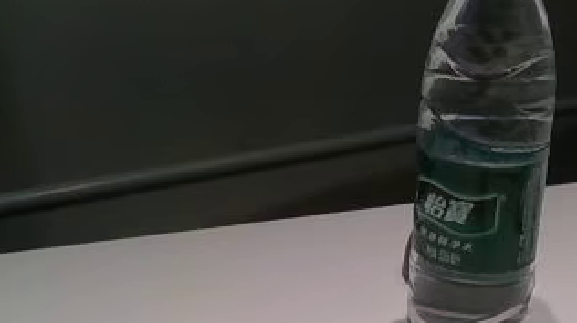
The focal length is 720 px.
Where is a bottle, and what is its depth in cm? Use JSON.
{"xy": [488, 84], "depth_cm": 30.7}
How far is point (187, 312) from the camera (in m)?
0.432
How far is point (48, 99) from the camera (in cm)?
87.1
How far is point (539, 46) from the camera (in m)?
0.311
